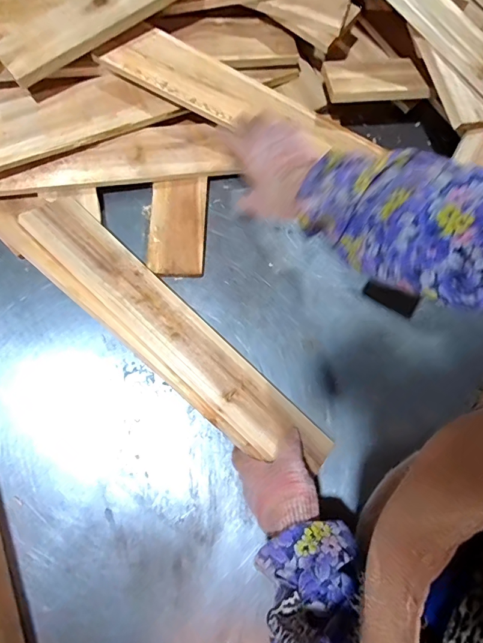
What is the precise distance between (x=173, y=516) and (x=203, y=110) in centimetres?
55.8

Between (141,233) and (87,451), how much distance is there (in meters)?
0.32

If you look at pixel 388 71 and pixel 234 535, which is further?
pixel 388 71

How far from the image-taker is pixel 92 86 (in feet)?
1.84

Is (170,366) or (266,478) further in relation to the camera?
(170,366)

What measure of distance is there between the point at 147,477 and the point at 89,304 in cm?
24.0

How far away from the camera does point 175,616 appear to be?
502 mm

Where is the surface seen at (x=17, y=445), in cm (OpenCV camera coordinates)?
(-29.1, 16.1, 52.6)

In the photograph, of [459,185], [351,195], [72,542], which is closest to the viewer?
[459,185]

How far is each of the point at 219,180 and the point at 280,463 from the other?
42.5 centimetres

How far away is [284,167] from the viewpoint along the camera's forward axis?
20.41 inches

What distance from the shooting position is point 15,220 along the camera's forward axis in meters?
0.52

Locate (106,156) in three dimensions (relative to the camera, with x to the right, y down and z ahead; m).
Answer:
(-0.192, -0.235, 0.575)

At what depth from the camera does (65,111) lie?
0.54 meters

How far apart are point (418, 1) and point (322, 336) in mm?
476

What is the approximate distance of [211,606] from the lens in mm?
510

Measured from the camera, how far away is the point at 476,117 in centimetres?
55.8

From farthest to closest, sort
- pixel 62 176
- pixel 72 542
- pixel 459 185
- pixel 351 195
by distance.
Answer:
pixel 62 176 → pixel 72 542 → pixel 351 195 → pixel 459 185

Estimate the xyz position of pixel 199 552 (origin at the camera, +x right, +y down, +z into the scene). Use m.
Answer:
(-0.055, 0.298, 0.521)

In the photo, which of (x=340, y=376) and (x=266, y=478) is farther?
(x=340, y=376)

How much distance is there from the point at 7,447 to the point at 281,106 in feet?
2.00

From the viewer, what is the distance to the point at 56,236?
1.693 ft

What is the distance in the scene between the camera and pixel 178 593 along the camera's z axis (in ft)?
1.67
